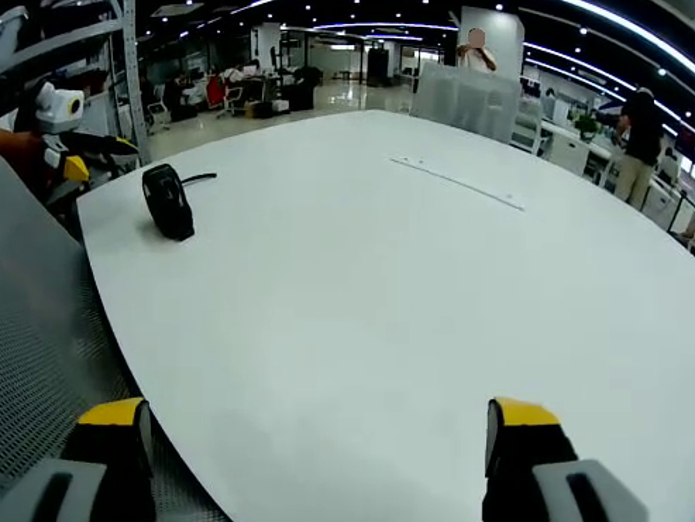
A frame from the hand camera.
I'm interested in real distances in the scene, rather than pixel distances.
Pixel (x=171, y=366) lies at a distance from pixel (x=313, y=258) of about eighteen centimetres.
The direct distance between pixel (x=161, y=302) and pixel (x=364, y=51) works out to six hundred seventy centimetres.
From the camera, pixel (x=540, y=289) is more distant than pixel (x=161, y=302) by five centimetres.
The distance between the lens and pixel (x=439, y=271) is thirty-two centimetres.
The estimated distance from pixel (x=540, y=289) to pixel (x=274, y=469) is thirty-three centimetres.
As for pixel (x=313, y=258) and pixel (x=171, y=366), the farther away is pixel (x=313, y=258).
